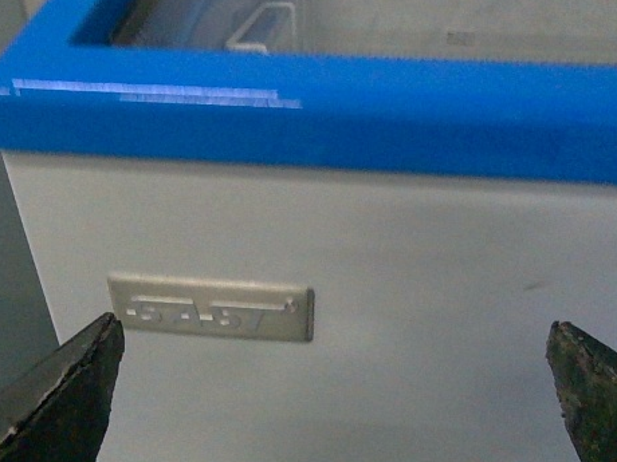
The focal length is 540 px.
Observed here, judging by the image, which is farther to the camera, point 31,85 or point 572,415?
point 31,85

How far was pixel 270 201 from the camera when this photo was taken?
183mm

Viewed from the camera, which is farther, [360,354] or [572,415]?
[360,354]

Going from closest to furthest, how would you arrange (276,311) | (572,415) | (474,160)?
1. (572,415)
2. (474,160)
3. (276,311)

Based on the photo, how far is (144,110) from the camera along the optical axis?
0.16m

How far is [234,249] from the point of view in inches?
7.67

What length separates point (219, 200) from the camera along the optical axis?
18.4 cm

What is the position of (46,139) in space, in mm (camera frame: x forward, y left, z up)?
(173, 87, 30)

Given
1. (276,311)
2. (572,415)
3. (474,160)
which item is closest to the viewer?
(572,415)

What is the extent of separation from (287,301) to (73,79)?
0.11 meters

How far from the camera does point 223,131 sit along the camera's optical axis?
0.17m

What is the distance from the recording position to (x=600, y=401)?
87 millimetres

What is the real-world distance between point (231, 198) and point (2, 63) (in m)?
0.09

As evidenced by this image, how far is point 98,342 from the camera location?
0.287 feet

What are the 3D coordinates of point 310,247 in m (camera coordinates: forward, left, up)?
(0.191, -0.001, -0.006)

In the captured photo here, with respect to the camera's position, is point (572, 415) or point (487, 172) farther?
point (487, 172)

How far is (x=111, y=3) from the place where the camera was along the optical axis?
208mm

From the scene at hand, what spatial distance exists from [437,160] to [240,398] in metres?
0.14

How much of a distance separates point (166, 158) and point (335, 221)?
0.06 metres

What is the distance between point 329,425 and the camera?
0.24 metres

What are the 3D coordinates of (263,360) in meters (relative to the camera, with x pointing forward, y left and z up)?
(0.222, 0.019, -0.054)
